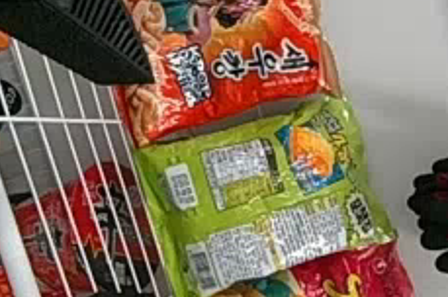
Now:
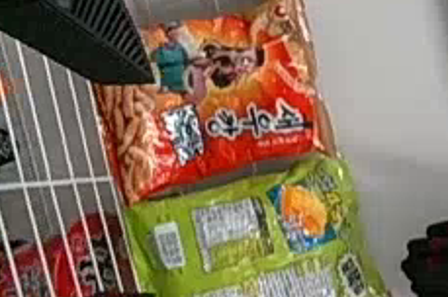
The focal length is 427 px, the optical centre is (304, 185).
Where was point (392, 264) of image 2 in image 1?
[398, 202]
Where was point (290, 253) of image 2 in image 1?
[300, 191]
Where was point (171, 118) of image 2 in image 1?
[177, 59]
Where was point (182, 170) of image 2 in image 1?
[190, 113]
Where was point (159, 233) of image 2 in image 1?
[171, 175]
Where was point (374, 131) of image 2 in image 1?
[378, 73]
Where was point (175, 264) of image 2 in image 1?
[188, 204]
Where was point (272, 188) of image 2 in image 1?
[280, 129]
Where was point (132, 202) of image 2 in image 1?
[141, 144]
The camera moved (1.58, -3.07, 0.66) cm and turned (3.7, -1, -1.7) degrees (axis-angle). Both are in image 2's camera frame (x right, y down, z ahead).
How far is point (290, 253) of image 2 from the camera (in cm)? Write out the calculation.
Match in image 1: (300, 191)
Lens distortion: small
Corrected for the turn = (300, 191) rotated by (-3.7, 1, 1.7) degrees = (307, 219)
Parallax in y = 219 - 253 = -34 px
Pixels from centre = 219 - 185 = 34 px
Depth = (focal length × move down - pixels from centre × move ahead) / parallax = (427 × (-3.07) - 34 × 0.66) / (-34) = (-1310.89 - 22.44) / (-34) = -1333.33 / (-34) = 39.2 cm
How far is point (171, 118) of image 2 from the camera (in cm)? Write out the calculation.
Match in image 1: (177, 59)
Lens distortion: small
Corrected for the turn = (177, 59) rotated by (-3.7, 1, 1.7) degrees = (190, 85)
Parallax in y = 85 - 118 = -33 px
Pixels from centre = 85 - 185 = -100 px
Depth = (focal length × move down - pixels from centre × move ahead) / parallax = (427 × (-3.07) - (-100) × 0.66) / (-33) = (-1310.89 - (-66)) / (-33) = -1244.89 / (-33) = 37.7 cm
